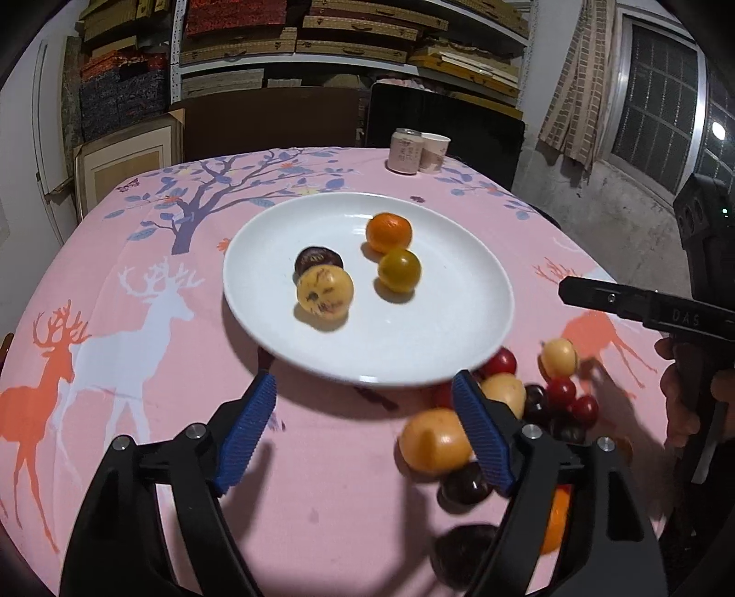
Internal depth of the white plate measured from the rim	31 millimetres
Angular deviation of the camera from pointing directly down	47 degrees
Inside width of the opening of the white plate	247 millimetres
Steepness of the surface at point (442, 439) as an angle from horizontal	8 degrees
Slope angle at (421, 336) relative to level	2 degrees
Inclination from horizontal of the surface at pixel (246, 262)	45 degrees
